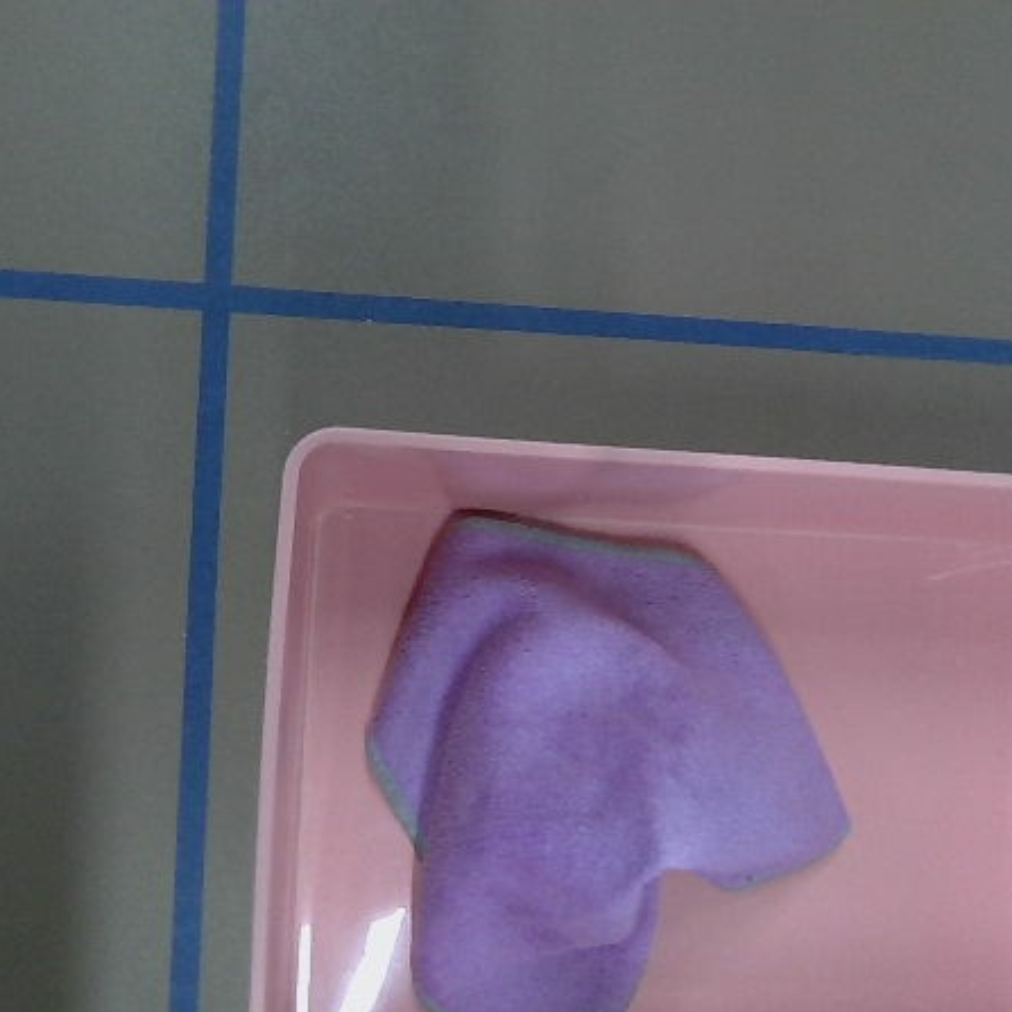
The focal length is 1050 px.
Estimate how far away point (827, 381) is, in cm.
41.3
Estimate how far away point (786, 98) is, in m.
0.419
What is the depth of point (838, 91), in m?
0.422
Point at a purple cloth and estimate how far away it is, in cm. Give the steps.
Position in the image: (589, 793)
Edges: (412, 897), (737, 599)
Size in the image = √((737 - 412)² + (897 - 599)²) = 441 px
Physical size ≈ 15.8 cm
Depth = focal length × physical size / size in the image = 1050 × 15.8 / 441 = 37.6 cm
